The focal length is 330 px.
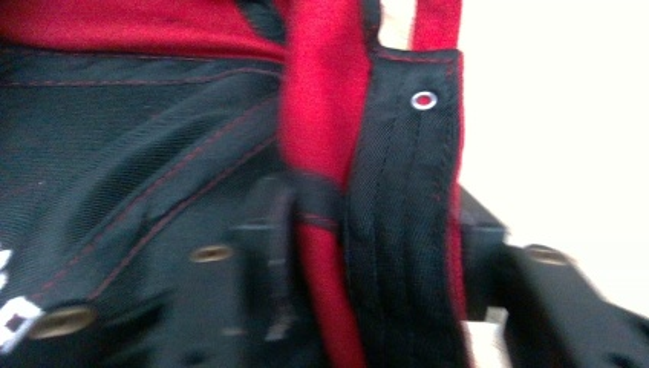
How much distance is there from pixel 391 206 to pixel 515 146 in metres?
0.095

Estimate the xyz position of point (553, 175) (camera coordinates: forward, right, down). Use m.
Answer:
(0.138, 0.096, -0.003)

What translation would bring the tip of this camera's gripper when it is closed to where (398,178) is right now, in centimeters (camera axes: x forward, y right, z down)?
(-3.4, 0.9, -0.8)

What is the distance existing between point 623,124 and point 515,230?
9.1 cm

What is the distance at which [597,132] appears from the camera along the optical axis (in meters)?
0.153

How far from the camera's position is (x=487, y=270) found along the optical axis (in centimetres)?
7.1

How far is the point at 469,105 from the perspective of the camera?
14.7 cm

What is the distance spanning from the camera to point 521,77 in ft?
0.526

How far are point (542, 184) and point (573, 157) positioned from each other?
2.4 centimetres

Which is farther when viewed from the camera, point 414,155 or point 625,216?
point 625,216

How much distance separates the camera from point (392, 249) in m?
0.075

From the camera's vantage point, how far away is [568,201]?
5.27 inches

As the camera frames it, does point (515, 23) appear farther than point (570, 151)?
Yes

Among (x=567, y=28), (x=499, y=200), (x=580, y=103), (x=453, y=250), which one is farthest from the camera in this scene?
(x=567, y=28)

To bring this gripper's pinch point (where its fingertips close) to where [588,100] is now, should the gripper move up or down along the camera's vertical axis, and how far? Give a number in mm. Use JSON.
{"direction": "up", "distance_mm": 47}

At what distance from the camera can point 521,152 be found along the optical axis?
0.140 metres

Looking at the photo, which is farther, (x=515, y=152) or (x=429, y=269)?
(x=515, y=152)

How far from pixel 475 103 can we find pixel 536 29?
73mm

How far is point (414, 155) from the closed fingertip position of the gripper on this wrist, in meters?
0.038

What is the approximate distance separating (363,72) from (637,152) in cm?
14.7

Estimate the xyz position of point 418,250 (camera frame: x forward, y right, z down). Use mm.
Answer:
(73, 21, 15)

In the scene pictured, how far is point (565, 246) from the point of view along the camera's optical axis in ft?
0.410

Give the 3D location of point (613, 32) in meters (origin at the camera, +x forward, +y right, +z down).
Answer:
(0.188, 0.164, -0.085)

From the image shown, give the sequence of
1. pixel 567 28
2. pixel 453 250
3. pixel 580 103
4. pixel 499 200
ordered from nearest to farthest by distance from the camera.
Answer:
pixel 453 250 < pixel 499 200 < pixel 580 103 < pixel 567 28

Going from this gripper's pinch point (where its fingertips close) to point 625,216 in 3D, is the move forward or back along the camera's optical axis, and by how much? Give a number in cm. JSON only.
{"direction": "forward", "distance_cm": 2.3}

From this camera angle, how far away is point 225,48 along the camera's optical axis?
0.421ft
